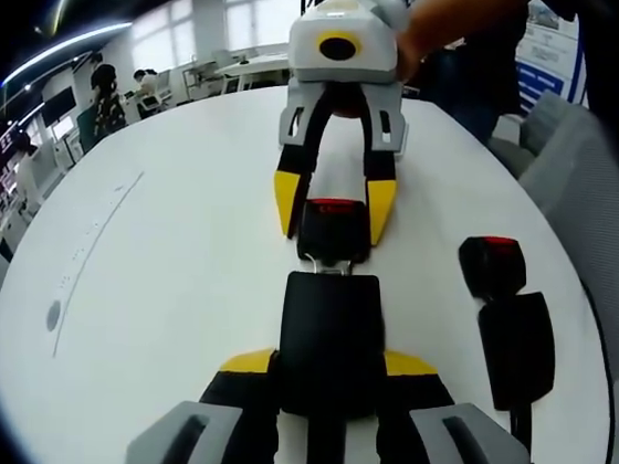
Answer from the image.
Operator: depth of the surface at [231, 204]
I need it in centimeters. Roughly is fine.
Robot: 22 centimetres
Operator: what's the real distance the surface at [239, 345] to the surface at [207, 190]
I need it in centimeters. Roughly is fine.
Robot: 18 centimetres
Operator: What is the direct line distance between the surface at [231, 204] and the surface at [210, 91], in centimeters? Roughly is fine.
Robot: 451 centimetres
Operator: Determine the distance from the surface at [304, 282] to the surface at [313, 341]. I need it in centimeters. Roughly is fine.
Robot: 3 centimetres
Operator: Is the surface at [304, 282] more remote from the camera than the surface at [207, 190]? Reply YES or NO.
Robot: NO
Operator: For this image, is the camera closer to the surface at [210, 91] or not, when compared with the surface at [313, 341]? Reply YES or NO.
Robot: NO
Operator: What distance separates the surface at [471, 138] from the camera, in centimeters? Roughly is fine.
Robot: 33 centimetres
